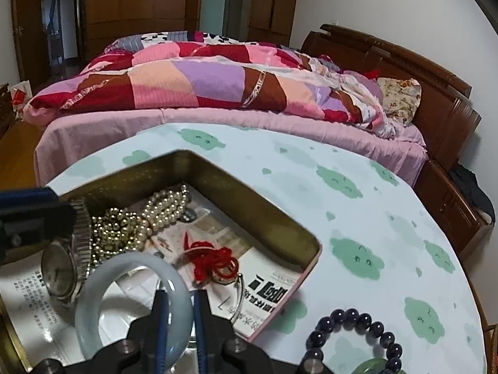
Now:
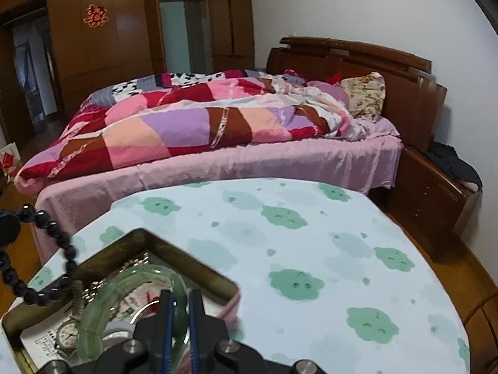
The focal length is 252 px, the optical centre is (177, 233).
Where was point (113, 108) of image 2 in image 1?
[142, 52]
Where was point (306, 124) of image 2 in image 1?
[340, 108]
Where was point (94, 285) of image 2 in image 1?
[112, 212]
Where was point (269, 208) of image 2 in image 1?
[325, 169]
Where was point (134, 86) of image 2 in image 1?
[165, 37]
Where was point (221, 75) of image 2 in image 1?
[256, 44]
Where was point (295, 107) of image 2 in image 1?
[331, 90]
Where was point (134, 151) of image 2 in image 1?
[160, 94]
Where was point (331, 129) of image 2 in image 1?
[364, 120]
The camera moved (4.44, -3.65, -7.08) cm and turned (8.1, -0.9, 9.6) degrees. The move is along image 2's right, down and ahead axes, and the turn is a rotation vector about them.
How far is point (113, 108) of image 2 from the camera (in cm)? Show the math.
In image 1: (142, 52)
Lens distortion: too large to triangulate
Depth ≈ 105.6 cm
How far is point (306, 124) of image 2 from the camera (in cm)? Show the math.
In image 1: (340, 108)
Lens distortion: too large to triangulate
Depth ≈ 98.0 cm
